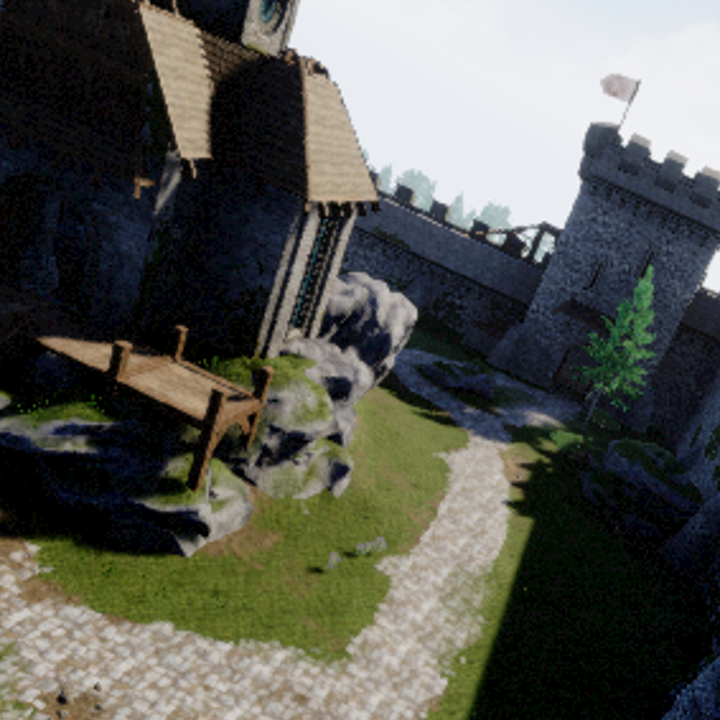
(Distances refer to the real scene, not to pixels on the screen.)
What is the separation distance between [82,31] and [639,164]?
37.4m

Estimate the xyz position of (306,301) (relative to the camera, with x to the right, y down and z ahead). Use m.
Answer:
(-1.78, -1.97, 32.31)

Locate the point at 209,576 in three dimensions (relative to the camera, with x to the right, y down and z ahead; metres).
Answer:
(-4.22, 6.28, 23.60)

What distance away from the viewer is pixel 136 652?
19.9 m

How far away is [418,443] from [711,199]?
90.9 ft

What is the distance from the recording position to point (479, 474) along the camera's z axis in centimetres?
3814

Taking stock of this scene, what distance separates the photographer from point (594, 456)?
43.3 meters

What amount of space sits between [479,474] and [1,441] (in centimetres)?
2157

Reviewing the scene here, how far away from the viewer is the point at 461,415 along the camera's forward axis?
45.3m

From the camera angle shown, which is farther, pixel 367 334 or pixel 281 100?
pixel 367 334

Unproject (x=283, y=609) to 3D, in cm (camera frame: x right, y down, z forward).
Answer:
(-216, 721, 2320)

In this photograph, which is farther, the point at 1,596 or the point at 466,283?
the point at 466,283

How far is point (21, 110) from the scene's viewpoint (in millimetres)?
26262

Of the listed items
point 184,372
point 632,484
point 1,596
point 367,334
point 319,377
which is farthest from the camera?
point 632,484

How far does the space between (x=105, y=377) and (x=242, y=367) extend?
426 centimetres

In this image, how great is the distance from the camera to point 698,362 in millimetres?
57328

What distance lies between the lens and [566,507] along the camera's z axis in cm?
3806

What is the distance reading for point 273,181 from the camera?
27.3 meters

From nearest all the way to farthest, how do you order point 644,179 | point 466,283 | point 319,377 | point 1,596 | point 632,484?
point 1,596 < point 319,377 < point 632,484 < point 644,179 < point 466,283

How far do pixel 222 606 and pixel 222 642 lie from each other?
1418 millimetres

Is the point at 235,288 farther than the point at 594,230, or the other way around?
the point at 594,230

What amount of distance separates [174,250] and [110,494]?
8574 millimetres

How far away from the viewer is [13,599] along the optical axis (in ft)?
67.1
